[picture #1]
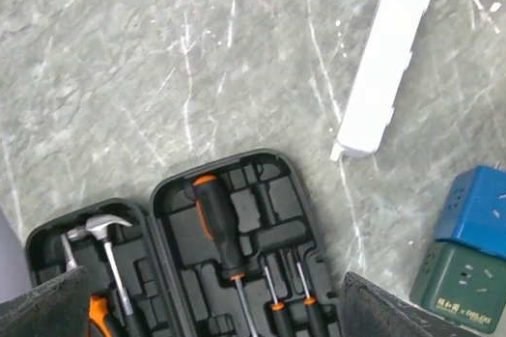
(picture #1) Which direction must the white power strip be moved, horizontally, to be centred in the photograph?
left
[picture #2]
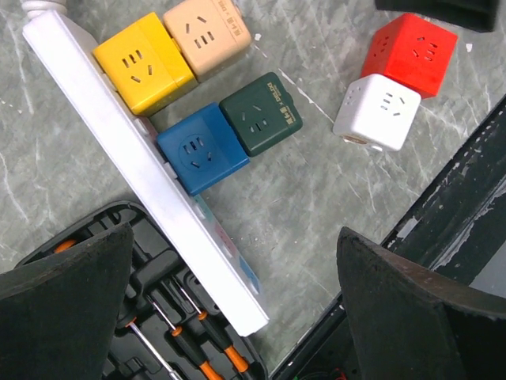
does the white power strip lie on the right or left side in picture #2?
left
